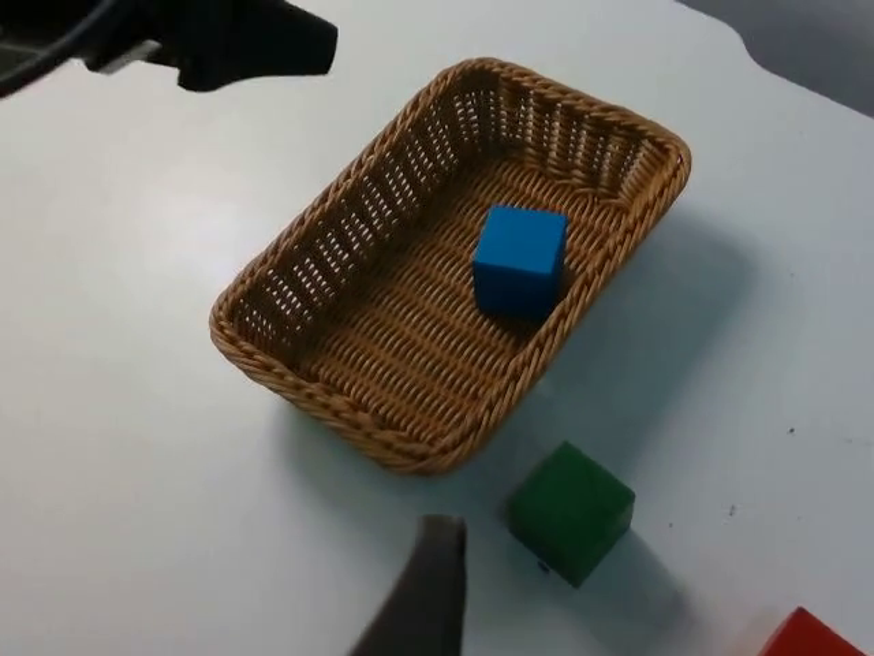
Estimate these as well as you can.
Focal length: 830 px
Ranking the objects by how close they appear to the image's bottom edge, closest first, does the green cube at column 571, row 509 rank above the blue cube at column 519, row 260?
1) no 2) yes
2

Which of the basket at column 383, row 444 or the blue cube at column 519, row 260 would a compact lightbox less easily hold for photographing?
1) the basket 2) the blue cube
1

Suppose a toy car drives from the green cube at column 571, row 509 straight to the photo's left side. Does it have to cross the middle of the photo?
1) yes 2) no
1

